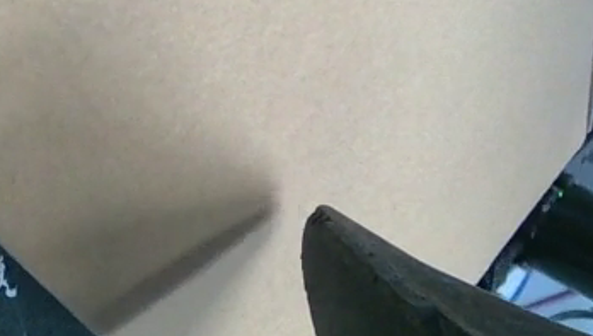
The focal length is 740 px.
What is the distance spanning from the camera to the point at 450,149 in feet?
0.72

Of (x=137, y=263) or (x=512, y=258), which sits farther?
(x=512, y=258)

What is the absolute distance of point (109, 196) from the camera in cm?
12.0

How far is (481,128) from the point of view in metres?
0.23

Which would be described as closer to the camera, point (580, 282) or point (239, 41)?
point (239, 41)

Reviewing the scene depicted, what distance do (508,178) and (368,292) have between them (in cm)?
16.9

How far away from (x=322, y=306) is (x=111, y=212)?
1.71 inches

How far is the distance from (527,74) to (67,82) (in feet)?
0.55

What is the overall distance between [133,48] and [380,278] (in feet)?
0.16

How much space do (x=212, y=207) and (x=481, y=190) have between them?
132mm

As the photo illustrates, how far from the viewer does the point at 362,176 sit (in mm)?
185

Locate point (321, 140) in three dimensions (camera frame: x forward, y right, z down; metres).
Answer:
(0.162, 0.005, -0.006)

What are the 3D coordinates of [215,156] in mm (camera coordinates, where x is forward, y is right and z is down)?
(137, -15, -2)

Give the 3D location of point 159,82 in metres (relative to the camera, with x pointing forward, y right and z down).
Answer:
(0.117, -0.022, -0.014)

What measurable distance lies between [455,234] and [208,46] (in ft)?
0.50

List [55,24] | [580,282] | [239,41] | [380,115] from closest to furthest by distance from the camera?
[55,24] < [239,41] < [380,115] < [580,282]

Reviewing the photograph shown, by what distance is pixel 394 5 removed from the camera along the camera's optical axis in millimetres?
161

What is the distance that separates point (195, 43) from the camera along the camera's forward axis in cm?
11.9

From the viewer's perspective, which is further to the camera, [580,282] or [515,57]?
[580,282]

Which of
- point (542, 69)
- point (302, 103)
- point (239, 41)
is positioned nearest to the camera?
point (239, 41)

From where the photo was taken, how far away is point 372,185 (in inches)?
7.52

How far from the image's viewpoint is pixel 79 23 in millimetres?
100

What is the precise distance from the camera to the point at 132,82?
11.2 cm
